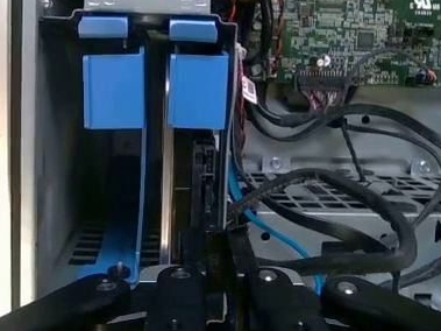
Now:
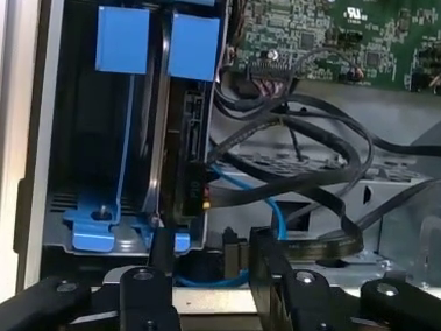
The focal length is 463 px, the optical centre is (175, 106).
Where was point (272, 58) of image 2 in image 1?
[324, 65]
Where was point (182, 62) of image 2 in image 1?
[183, 112]
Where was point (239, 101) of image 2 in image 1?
[286, 116]
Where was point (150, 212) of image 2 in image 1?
hidden
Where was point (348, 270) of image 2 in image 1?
hidden
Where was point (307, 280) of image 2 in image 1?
on the gripper
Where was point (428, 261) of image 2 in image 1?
out of view
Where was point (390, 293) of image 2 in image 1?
on the gripper
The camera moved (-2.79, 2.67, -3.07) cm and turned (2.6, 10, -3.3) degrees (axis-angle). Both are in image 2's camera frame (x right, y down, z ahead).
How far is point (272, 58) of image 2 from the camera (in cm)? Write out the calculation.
In image 1: (324, 65)
Lens distortion: small
Corrected for the turn = (324, 65) rotated by (-2.6, -10, 3.3) degrees = (240, 93)
Parallax in y = 93 - 58 = 35 px
Pixels from centre = 93 - 106 = -13 px
Depth = (focal length × move down - pixels from centre × move ahead) / parallax = (463 × 2.67 - (-13) × (-3.07)) / 35 = (1236.21 - 39.91) / 35 = 1196.3 / 35 = 34.2 cm
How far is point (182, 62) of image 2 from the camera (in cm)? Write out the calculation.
In image 1: (183, 112)
Lens distortion: small
Corrected for the turn = (183, 112) rotated by (-2.6, -10, 3.3) degrees = (101, 131)
Parallax in x = 101 - 182 = -81 px
Pixels from centre = 101 - 175 = -74 px
Depth = (focal length × move right - pixels from centre × move ahead) / parallax = (463 × (-2.79) - (-74) × (-3.07)) / (-81) = (-1291.77 - 227.18) / (-81) = -1518.95 / (-81) = 18.8 cm
